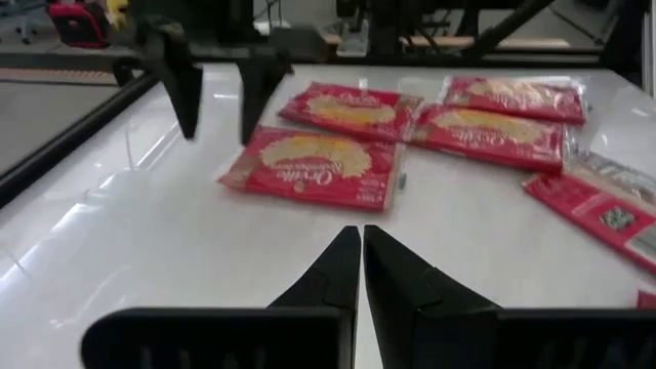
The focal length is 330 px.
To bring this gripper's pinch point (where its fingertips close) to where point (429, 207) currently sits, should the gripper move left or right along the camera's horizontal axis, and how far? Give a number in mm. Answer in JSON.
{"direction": "right", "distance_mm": 79}

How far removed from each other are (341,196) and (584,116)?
0.31 meters

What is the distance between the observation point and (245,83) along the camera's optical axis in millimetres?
258

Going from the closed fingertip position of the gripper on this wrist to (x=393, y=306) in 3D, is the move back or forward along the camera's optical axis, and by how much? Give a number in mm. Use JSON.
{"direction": "back", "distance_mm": 37}

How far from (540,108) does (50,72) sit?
383.4cm

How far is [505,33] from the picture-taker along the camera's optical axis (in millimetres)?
506

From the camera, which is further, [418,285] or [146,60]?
[146,60]

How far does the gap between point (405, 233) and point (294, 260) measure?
0.09 m

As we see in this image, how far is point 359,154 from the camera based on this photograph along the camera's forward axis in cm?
34.4

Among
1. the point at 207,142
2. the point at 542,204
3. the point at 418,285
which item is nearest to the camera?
the point at 418,285

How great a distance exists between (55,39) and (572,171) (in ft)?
15.95

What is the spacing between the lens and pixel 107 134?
410 mm

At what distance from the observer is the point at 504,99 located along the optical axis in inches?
16.39

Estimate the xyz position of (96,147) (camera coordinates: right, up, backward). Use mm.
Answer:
(-277, 48, -390)

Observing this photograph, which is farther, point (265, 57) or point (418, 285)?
point (265, 57)

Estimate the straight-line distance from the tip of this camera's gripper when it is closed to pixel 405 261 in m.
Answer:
0.03

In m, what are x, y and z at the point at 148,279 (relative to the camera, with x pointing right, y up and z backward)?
(-0.136, -0.068, -0.246)

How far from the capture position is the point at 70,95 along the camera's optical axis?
253.0 centimetres

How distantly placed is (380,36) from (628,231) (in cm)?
43.6

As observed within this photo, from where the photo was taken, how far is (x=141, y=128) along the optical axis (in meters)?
0.42

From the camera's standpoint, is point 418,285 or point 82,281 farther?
point 82,281

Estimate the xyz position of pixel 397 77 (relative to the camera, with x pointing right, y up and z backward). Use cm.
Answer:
(10.4, 17.3, -51.8)

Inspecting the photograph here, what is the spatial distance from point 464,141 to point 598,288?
0.17m

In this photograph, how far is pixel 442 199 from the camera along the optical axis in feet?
1.00

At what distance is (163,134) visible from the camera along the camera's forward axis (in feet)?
1.33

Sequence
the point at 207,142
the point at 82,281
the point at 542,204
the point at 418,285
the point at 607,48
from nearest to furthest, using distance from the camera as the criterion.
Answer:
the point at 418,285 → the point at 82,281 → the point at 542,204 → the point at 207,142 → the point at 607,48

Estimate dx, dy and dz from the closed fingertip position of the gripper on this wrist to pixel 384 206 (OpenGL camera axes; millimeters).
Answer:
(37, 3, -177)
